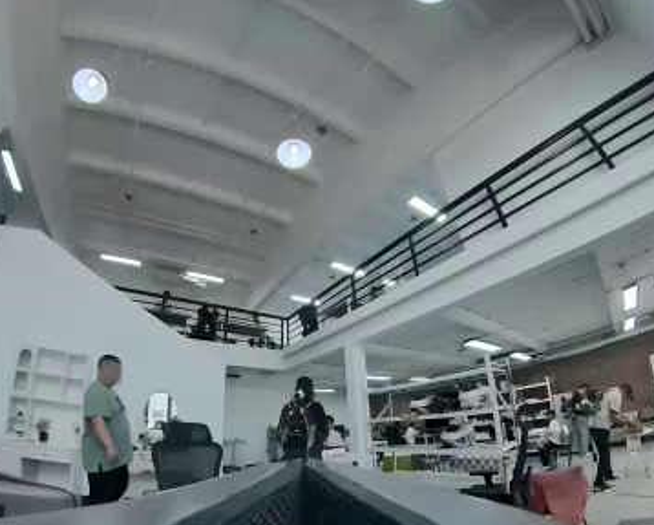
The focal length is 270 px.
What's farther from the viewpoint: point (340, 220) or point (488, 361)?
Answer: point (340, 220)
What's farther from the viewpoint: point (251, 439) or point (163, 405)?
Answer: point (251, 439)
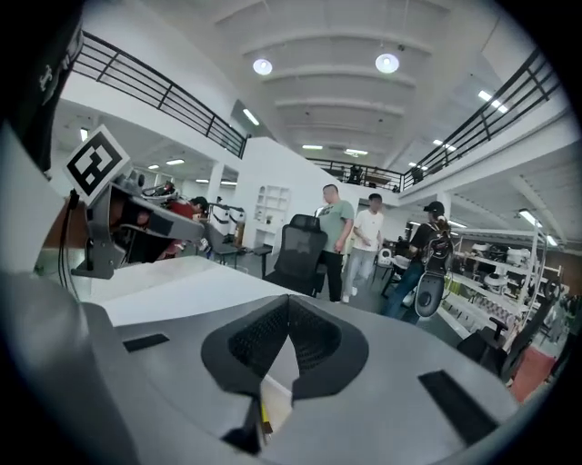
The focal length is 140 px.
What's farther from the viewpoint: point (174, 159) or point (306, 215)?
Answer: point (174, 159)
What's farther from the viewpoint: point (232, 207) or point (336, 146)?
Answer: point (336, 146)
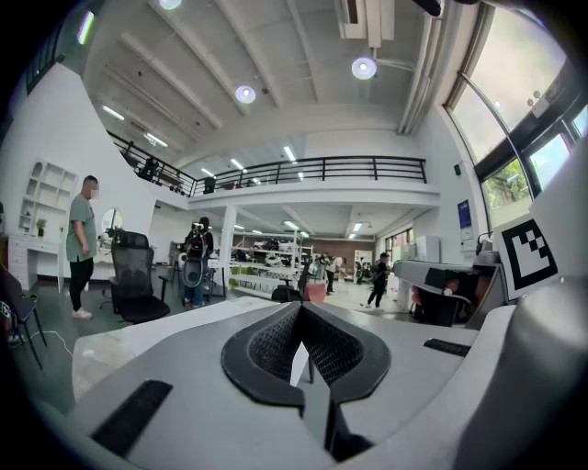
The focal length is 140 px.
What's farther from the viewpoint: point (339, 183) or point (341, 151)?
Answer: point (341, 151)
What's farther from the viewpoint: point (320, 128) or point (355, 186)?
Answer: point (320, 128)
